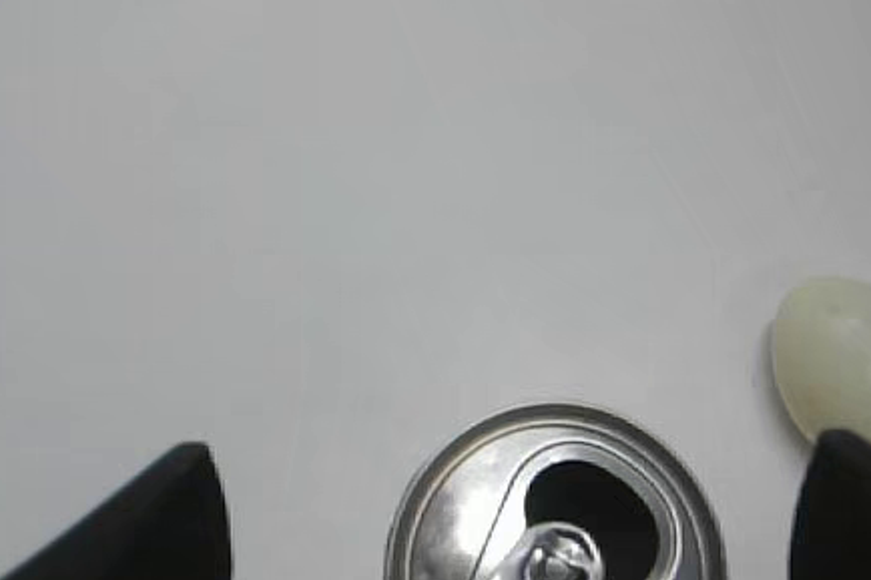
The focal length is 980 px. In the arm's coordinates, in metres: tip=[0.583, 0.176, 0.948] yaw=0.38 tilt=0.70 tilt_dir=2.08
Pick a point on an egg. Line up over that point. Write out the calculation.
Egg: pixel (865, 366)
Going straight down, the gripper lands at: (562, 553)
Gap right in the picture ~ 0.073 m
Gap up in the picture ~ 0.041 m
Picture right, in the arm's axes = (cos(yaw), sin(yaw)) = (cos(0.38), sin(0.38)) = (0.929, 0.371)
Picture up, in the arm's axes = (-sin(yaw), cos(yaw)) = (-0.371, 0.929)
Move = gap right * picture right + gap up * picture up = 0.073 * (0.929, 0.371) + 0.041 * (-0.371, 0.929) = (0.053, 0.065) m
New position = tip + move = (0.583, 0.176) + (0.053, 0.065) = (0.636, 0.241) m
Length of the move = sqrt(0.053**2 + 0.065**2) = 0.084 m
Already lined up (within 0.02 m)? 0.084 >= 0.02, so no
